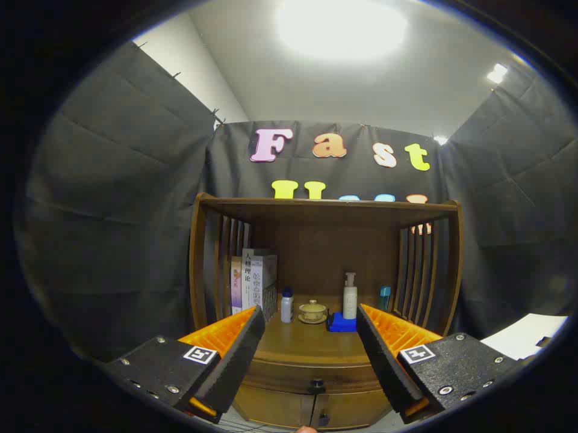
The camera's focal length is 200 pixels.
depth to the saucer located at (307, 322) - 50.6 centimeters
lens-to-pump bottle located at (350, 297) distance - 53.1 centimeters
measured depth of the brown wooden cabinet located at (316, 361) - 30.3 centimeters
